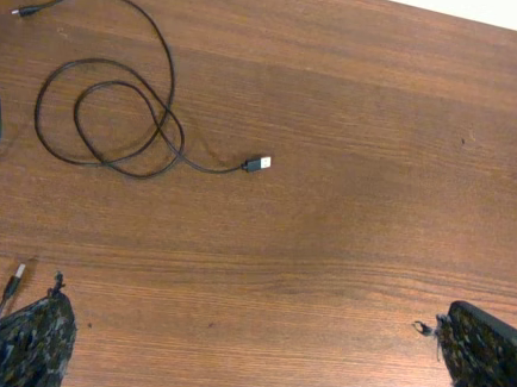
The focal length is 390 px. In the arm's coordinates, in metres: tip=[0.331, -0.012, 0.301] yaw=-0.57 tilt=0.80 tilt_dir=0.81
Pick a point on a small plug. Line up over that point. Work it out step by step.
Small plug: pixel (254, 164)
Spot straight below the gripper: (204, 314)
Gap right in the picture ~ 0.044 m
Gap up in the picture ~ 0.159 m
Picture right, in the arm's axes = (cos(yaw), sin(yaw)) = (cos(-0.57), sin(-0.57)) = (0.842, -0.540)
Picture up, in the arm's axes = (-sin(yaw), cos(yaw)) = (0.540, 0.842)
Move = gap right * picture right + gap up * picture up = 0.044 * (0.842, -0.540) + 0.159 * (0.540, 0.842) = (0.123, 0.110) m
New position = tip + move = (0.331, -0.012) + (0.123, 0.110) = (0.454, 0.098) m
Length of the move = sqrt(0.123**2 + 0.110**2) = 0.165 m
Lined up before the move (within 0.02 m)? 0.165 >= 0.02, so no
